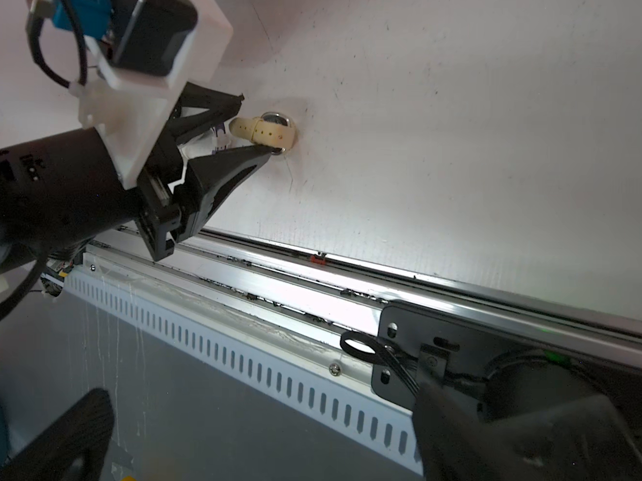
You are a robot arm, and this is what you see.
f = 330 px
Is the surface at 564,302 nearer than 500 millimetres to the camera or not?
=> Yep.
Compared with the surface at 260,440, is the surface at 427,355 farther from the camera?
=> Nope.
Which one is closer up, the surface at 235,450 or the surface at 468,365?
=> The surface at 468,365.
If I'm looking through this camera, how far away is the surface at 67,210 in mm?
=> 151 millimetres.
